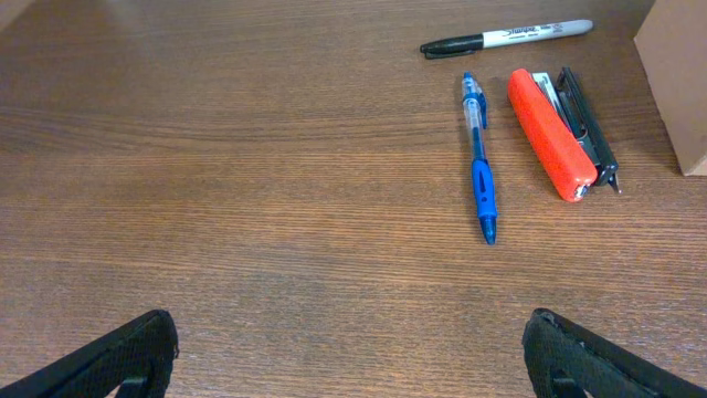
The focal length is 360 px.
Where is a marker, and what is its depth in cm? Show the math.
Pixel: (457, 45)
Opposite edges: (422, 52), (592, 23)
Size in pixels = sqrt((592 - 422)^2 + (52 - 23)^2) = 172 px
True size ≈ 13.6 cm
Distance from the camera = focal length * true size / size in pixels = 360 * 13.6 / 172 = 28.5 cm
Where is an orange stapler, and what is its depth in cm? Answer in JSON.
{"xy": [568, 165], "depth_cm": 20.5}
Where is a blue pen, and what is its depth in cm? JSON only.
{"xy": [475, 98], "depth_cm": 25.9}
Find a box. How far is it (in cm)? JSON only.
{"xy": [671, 38], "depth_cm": 23.4}
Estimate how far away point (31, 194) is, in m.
0.29
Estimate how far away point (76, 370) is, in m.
0.06
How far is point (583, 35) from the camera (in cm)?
29.2
